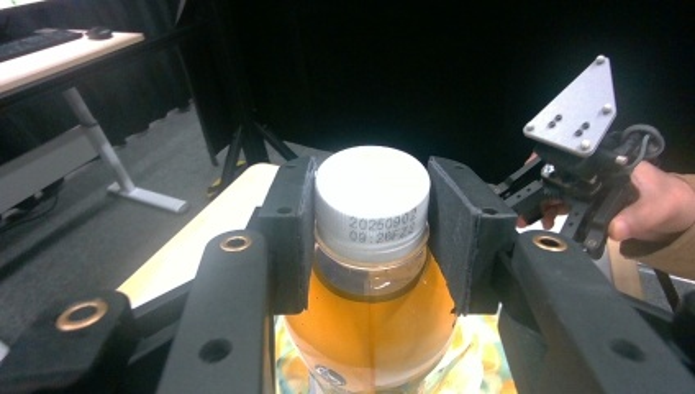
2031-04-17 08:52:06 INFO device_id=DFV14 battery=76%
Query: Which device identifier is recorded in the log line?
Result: The recorded device identifier is DFV14.
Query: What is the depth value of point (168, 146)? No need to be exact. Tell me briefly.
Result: The camera is separated from point (168, 146) by 84 inches.
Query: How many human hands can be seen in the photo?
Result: One hand
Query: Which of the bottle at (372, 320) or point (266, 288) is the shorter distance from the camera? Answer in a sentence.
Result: Comparing the bottle at (372, 320) and point (266, 288), the smaller distance from the camera belongs to point (266, 288).
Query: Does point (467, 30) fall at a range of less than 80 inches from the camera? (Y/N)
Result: Y
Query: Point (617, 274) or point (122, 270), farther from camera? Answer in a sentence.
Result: Of point (617, 274) and point (122, 270), the camera is farther from point (122, 270).
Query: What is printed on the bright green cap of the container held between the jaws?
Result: The cap is white rather than green, and it bears a printed date and time code.
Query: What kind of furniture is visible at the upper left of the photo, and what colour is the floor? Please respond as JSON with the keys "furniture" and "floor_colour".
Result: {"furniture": "desk", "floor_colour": "grey"}
